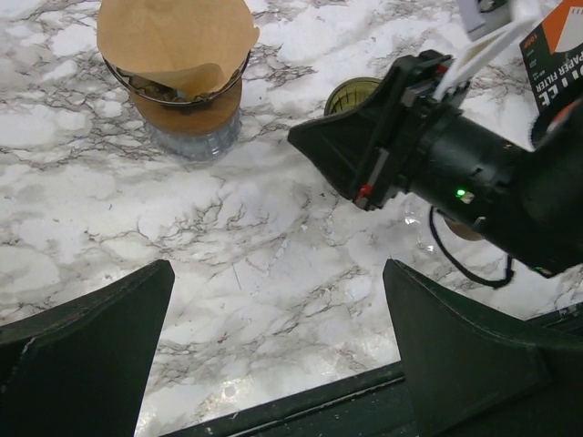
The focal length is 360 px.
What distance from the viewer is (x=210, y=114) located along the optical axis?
318 millimetres

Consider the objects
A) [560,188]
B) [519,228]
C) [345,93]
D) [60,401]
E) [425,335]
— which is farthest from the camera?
[345,93]

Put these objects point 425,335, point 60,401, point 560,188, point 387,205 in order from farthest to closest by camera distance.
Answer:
point 387,205, point 560,188, point 425,335, point 60,401

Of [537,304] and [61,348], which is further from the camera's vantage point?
[537,304]

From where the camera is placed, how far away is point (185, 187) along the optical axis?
1.342 feet

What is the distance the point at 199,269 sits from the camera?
0.393 m

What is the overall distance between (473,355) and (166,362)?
0.358 meters

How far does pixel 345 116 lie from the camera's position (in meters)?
0.247

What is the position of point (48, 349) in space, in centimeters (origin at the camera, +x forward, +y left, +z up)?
(7.4, 5.1, -2.6)

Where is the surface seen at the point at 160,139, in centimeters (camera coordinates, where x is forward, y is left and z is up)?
(37.6, 14.1, 8.8)

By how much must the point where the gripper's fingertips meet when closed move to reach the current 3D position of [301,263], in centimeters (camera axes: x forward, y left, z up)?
(26.6, -1.5, -2.8)

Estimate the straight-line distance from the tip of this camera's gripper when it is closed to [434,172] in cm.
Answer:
12.0

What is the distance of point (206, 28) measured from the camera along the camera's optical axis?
0.943 ft

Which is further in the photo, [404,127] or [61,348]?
[404,127]

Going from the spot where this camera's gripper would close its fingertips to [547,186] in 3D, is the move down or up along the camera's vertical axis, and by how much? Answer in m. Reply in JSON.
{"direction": "up", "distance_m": 0.036}

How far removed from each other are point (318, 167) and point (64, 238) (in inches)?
11.24

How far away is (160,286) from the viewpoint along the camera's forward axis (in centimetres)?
13.6

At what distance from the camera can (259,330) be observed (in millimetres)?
392

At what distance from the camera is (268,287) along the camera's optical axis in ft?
1.321

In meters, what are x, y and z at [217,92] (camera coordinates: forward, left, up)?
(0.257, 0.056, 0.094)

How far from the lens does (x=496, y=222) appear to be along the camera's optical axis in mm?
203

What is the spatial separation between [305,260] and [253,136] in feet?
0.538

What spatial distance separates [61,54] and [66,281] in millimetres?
267

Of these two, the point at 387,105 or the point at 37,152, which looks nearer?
the point at 387,105

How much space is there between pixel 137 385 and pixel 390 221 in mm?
376

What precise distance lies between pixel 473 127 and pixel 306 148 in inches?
4.85

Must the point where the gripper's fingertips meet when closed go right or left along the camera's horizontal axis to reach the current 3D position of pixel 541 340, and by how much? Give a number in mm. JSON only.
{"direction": "right", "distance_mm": 53}
